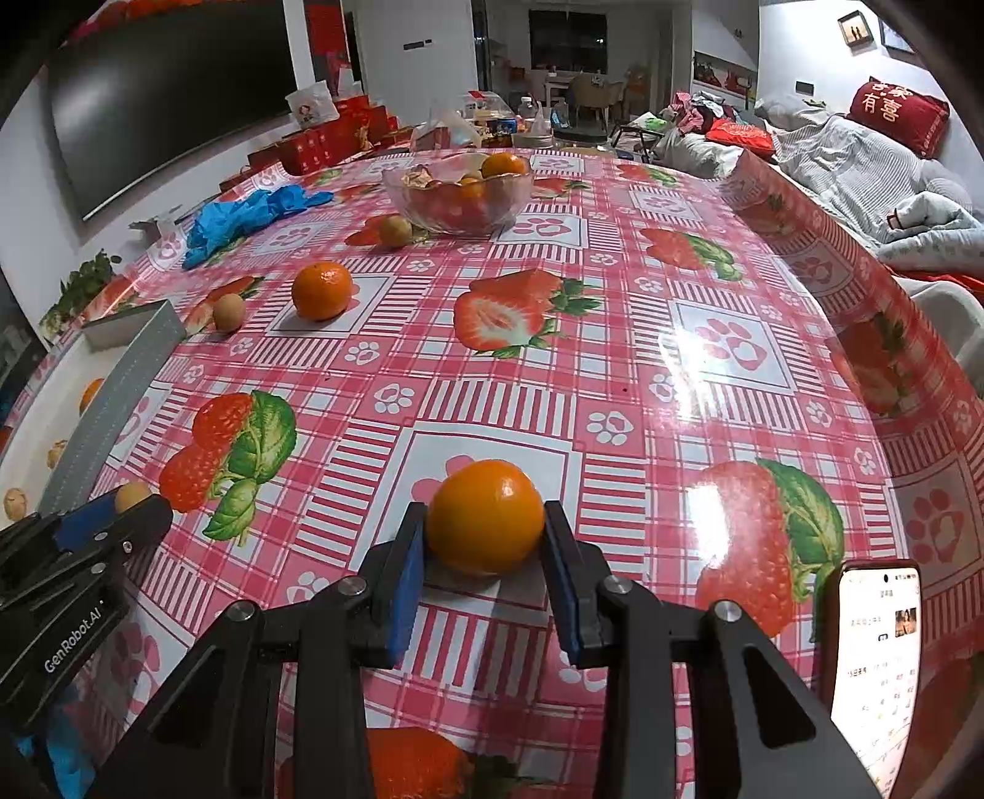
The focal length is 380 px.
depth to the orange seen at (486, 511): 10 cm
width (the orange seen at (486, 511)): 4 cm
